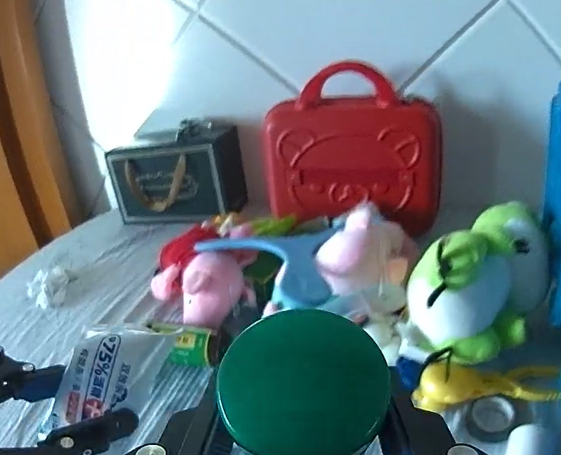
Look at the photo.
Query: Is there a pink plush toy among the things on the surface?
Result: Yes, there is a pink plush toy in the pile.
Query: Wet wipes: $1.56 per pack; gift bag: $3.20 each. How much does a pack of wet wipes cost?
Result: $1.56 per pack
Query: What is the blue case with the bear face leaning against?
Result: The case with the bear face is red, not blue, and it stands in front of the tiled wall.
Query: When you look at this photo, can you tell me which of the two, the surface at <117, 183> or the point at pixel <303, 387>, is positioned farther away from the camera that took it? Answer in a sentence.
Result: Measured from the camera, the farther of the surface at <117, 183> and the point at pixel <303, 387> is the surface at <117, 183>.
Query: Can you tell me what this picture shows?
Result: A gripper holds a round green object in front of a cluttered surface with plush toys, a case, a dark box and a plastic packet, against a tiled wall.
Query: the surface at <49, 5> further from lens than the surface at <50, 231>
(yes/no)
Result: no
Query: In this picture, how far from the camera is the red toy case at pixel <352, 161>? Answer in a sentence.
Result: The z-distance from the camera to the red toy case at pixel <352, 161> is 65 cm.
